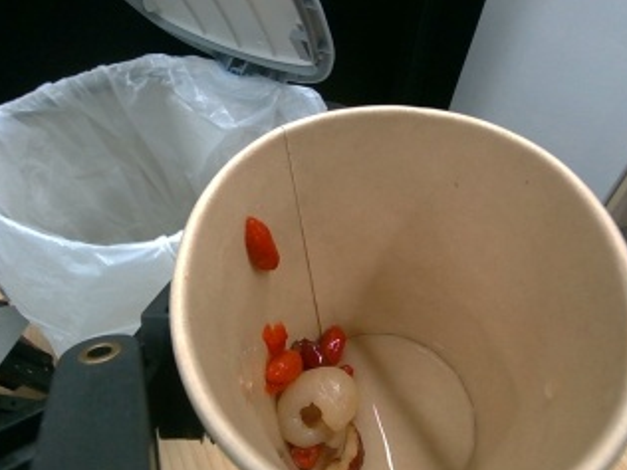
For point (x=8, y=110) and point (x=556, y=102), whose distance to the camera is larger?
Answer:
point (x=556, y=102)
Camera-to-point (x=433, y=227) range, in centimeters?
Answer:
~12.1 centimeters
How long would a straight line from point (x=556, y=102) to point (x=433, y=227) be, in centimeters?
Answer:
~153.3 centimeters
